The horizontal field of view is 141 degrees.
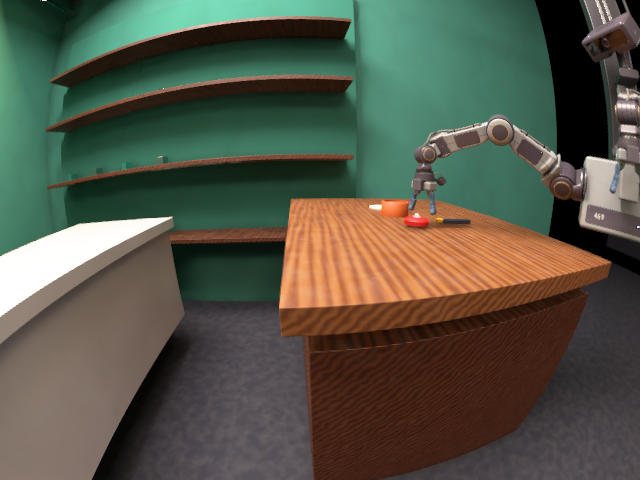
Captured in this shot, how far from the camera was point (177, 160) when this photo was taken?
1.482 metres

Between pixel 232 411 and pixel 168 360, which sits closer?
pixel 232 411

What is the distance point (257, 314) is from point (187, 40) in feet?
6.219

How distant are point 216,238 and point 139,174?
80.4cm

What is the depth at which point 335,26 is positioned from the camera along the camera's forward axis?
46.63 inches

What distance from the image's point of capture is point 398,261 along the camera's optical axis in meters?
0.504

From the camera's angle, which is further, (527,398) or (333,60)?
(333,60)

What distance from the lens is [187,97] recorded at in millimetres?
1314

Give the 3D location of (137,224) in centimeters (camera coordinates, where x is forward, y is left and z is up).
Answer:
(98.2, 83.0, 7.0)

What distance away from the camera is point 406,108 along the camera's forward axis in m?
1.587

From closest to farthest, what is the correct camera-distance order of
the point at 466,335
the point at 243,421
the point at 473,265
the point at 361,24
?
1. the point at 466,335
2. the point at 473,265
3. the point at 243,421
4. the point at 361,24

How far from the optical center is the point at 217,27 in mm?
1080

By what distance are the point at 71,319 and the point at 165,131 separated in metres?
1.393

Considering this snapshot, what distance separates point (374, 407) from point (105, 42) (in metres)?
2.714

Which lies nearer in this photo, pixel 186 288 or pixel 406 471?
pixel 406 471

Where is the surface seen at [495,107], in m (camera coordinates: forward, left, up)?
(1.618, -1.455, 1.098)

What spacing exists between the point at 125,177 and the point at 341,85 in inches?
62.35

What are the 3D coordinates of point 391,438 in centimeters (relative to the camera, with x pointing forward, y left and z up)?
(51.4, -18.3, -50.9)

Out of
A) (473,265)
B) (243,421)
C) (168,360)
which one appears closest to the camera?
(473,265)

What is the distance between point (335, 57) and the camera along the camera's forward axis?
1.396m

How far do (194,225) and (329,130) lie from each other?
42.55 inches

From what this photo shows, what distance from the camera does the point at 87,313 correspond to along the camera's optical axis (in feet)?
1.710

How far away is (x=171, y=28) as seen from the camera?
1.195 m
